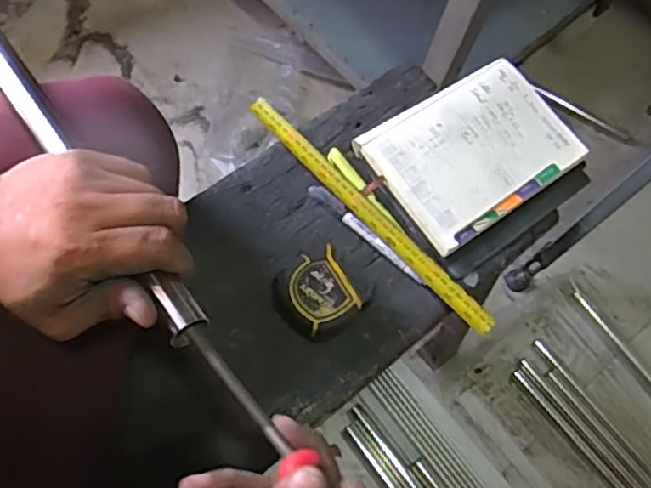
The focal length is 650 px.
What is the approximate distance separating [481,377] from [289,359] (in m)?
0.512

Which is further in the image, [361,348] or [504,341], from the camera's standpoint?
[504,341]

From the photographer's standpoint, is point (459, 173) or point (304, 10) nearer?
point (459, 173)

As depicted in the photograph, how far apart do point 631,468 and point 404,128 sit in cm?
67.1

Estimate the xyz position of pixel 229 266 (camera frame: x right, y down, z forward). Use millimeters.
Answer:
(-92, 22, 627)

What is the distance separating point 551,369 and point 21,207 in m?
0.860

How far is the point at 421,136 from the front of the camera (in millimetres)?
665

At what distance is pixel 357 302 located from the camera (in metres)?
0.578

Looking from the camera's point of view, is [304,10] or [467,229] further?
[304,10]

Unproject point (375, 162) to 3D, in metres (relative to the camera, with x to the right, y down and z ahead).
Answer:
(0.050, -0.082, 0.654)

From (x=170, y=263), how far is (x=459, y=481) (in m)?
0.710

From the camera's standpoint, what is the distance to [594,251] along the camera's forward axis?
1.094 m

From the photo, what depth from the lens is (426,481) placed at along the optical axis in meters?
0.934

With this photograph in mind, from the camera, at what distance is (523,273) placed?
106.4cm

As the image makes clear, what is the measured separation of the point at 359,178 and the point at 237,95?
56.7 cm

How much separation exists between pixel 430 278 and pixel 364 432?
41.9cm

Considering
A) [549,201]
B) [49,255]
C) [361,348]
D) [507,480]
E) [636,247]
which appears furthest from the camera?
[636,247]

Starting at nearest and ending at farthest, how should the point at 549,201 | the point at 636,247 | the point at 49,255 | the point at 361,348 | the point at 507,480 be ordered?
the point at 49,255, the point at 361,348, the point at 549,201, the point at 507,480, the point at 636,247

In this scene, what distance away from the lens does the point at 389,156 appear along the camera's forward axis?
655 millimetres

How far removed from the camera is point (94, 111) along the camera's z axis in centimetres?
50.4

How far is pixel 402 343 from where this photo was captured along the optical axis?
61.5cm

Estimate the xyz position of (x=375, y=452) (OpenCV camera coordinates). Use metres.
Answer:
(0.073, 0.307, 0.957)

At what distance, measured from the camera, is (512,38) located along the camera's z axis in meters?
1.070
